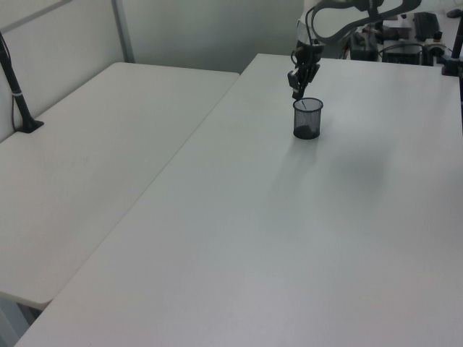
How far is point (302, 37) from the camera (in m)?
1.183
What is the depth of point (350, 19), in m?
0.999
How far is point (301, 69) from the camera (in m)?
1.237
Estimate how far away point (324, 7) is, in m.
1.025
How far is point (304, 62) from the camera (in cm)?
122.3
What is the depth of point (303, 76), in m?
1.263
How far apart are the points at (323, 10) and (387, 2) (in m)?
0.144
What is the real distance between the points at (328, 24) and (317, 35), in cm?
4.7
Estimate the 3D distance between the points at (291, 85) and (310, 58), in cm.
10.2
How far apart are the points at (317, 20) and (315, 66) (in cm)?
27.6
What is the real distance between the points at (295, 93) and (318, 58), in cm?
12.9
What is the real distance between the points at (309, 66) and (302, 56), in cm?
5.8
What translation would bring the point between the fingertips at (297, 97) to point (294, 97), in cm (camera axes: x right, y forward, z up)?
-1.3, -1.7, -0.3
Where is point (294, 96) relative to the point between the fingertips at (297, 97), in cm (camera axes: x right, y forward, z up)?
-1.4, -1.9, -0.1
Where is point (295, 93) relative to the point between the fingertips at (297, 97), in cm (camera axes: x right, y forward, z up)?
-1.1, -2.8, 0.6
